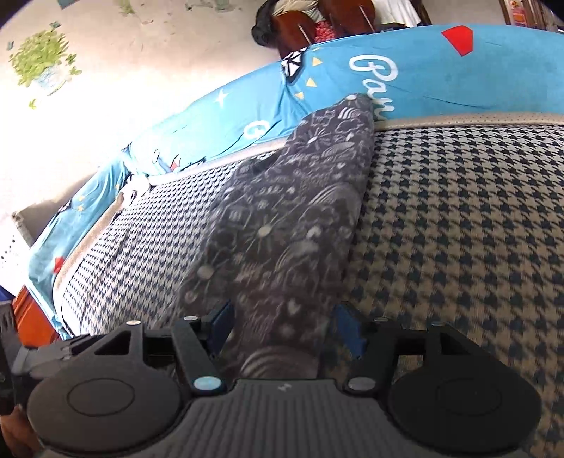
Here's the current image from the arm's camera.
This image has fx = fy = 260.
Operator: Tell me the distance between the camera and pixel [467, 194]. Round it. Spell it out.
Robot: twenty-three centimetres
Operator: Can you tell me whether pixel [297, 342] or pixel [346, 406] is closer to the camera?
Robot: pixel [346, 406]
Operator: Estimate how far pixel [237, 36] lies from pixel [140, 299] in the physical scene. Round it. Spell it out.
Robot: one hundred seventy-seven centimetres
Operator: Find the distance between pixel [181, 63] and the camera. Round it. Spell it out.
Robot: one hundred fourteen centimetres
